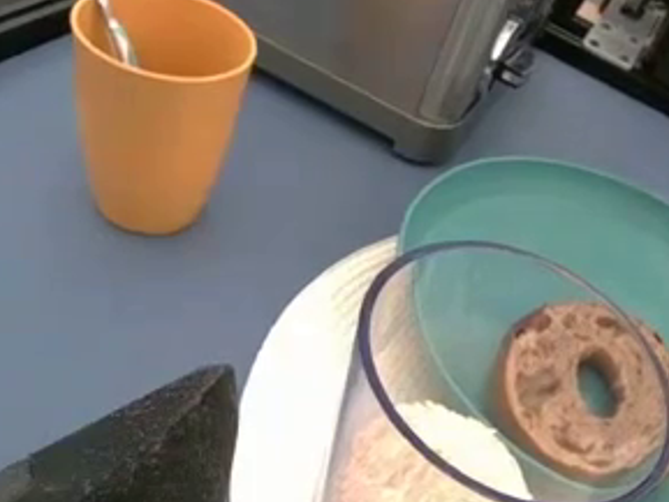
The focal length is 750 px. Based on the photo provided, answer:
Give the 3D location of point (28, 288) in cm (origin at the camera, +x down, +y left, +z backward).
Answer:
(1.7, 13.8, -35.8)

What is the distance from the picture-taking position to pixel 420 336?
0.756 feet

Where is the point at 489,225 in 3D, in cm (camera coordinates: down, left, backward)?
(-1.6, -9.6, -45.4)

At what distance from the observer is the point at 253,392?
1.105 ft

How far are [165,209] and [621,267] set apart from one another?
279mm

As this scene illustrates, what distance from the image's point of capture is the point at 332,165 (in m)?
0.478

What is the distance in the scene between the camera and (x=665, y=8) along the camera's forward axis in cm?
69.1

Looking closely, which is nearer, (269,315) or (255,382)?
(255,382)

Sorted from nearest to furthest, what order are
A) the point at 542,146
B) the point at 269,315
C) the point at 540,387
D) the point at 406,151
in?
1. the point at 540,387
2. the point at 269,315
3. the point at 406,151
4. the point at 542,146

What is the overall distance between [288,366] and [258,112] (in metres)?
0.208

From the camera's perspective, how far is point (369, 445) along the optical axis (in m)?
0.177

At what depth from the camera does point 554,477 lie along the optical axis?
0.704 feet

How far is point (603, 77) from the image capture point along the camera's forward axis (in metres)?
0.675

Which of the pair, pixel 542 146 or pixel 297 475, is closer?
pixel 297 475

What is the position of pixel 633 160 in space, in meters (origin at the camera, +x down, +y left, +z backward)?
(-0.073, -0.241, -0.585)

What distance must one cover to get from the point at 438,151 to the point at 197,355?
22.6 cm

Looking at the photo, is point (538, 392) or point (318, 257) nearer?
point (538, 392)

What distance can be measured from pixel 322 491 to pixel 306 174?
10.54 inches

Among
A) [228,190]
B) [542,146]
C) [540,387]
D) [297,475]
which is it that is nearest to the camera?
[540,387]

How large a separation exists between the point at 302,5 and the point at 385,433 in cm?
36.9

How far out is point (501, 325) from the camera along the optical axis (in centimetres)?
23.5

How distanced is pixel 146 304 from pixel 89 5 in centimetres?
13.7

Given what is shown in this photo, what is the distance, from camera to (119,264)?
379mm
